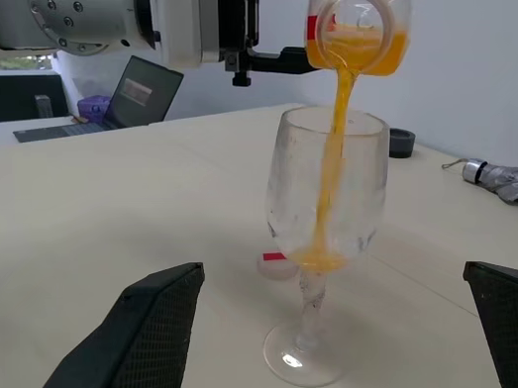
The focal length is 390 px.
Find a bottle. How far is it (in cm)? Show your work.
Location: (361, 37)
Endpoints: (306, 38), (409, 38)
Span in the image = 409 - 306 = 103 px
Real span ≈ 5.3 cm
Distance from the camera = focal length · real span / span in the image = 390 · 5.3 / 103 = 20.1 cm
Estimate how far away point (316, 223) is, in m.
0.219
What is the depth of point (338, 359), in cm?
28.5
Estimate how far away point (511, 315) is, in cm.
8.1
